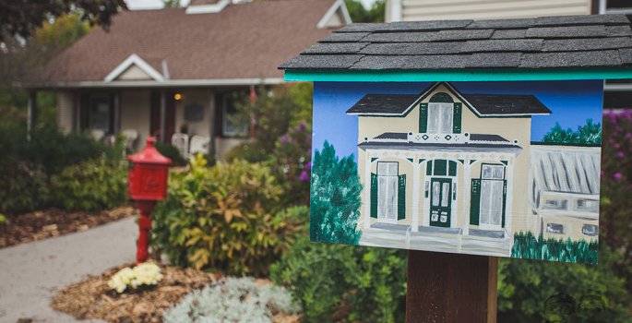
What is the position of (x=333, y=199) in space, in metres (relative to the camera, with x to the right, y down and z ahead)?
(0.07, 0.14, 1.81)

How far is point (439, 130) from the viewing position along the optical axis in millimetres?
1697

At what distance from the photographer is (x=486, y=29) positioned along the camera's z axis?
6.44 feet

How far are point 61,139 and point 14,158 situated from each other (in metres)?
0.91

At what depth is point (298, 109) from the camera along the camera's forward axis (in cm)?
909

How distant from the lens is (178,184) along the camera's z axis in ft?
16.0

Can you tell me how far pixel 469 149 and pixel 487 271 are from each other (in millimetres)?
713

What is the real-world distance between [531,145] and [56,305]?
3.91 meters

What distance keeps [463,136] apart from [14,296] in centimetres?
425

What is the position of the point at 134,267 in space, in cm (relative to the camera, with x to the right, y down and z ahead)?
(-166, 97, 444)

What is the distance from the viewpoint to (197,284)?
4.18 meters

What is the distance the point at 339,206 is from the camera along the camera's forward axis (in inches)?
70.8

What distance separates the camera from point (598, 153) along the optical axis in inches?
62.5

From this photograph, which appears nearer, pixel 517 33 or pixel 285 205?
pixel 517 33

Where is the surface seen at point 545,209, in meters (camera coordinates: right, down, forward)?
(0.77, 0.16, 1.62)

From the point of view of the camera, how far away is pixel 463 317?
2.13 metres

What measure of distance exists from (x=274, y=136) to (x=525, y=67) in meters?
7.79

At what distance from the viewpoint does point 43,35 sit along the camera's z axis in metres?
23.9

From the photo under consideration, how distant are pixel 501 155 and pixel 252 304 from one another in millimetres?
2652

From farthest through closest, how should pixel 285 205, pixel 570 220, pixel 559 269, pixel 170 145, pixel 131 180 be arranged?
1. pixel 170 145
2. pixel 285 205
3. pixel 131 180
4. pixel 559 269
5. pixel 570 220

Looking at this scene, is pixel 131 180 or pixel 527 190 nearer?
pixel 527 190

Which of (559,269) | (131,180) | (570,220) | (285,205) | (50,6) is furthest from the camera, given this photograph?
(50,6)

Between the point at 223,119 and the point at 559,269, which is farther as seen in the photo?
the point at 223,119
